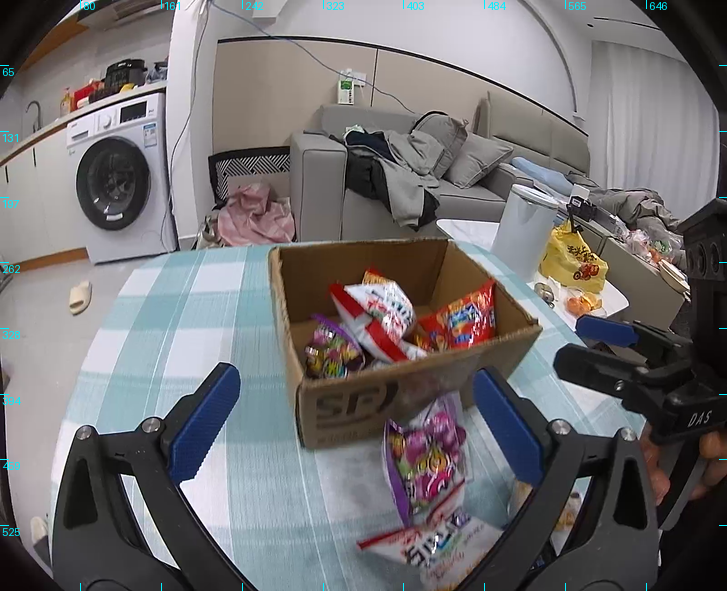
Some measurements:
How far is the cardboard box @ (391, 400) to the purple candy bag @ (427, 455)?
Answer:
0.060 metres.
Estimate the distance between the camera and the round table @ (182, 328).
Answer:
0.335 metres.
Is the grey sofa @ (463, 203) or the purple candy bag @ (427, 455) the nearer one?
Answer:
The purple candy bag.
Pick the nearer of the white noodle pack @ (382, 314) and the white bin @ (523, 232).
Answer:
The white noodle pack.
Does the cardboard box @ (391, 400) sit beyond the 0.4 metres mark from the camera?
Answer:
No.
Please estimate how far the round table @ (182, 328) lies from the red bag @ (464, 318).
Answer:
0.358 metres.
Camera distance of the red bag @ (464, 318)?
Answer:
0.260 metres.
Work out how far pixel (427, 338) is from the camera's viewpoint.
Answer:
0.292 metres.
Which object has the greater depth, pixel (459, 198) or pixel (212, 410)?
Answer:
Pixel (459, 198).
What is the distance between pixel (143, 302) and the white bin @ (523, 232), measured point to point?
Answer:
0.888 metres.
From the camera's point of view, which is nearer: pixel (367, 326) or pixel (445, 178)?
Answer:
Pixel (367, 326).
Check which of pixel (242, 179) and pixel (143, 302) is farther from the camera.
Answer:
Pixel (242, 179).
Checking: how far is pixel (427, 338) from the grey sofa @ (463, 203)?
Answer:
1.470 metres.
